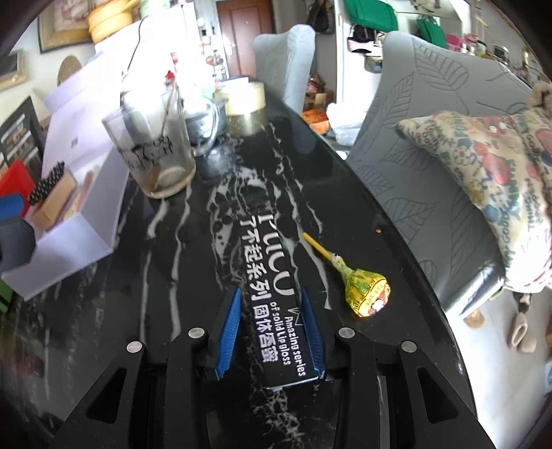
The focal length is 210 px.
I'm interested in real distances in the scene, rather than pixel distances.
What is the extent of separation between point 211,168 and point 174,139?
0.07 metres

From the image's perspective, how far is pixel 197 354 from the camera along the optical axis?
6.8 centimetres

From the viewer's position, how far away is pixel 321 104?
1.79 m

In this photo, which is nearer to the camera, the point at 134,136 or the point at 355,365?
the point at 355,365

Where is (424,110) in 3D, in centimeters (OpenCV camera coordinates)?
(25.4, -20.7, 23.6)

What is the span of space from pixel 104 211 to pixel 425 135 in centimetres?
37.1

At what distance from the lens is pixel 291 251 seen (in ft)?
0.51

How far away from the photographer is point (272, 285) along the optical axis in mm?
116

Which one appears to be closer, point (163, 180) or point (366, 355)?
point (366, 355)

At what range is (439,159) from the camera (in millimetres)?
175

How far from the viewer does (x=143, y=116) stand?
0.451ft

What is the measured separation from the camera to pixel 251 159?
9.59 inches

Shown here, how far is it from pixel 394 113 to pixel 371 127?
6.7 cm

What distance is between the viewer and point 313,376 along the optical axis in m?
0.08

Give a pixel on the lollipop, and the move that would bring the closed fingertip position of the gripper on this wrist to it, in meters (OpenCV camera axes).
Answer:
(365, 294), offset (0.050, -0.005, -0.025)

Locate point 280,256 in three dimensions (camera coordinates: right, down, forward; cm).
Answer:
(0.6, 1.2, 12.8)

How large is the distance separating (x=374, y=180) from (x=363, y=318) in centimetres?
31.5

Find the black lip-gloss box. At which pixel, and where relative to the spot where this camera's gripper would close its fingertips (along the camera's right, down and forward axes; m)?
(272,294), offset (0.000, -0.005, -0.016)

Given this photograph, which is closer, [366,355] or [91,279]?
[366,355]
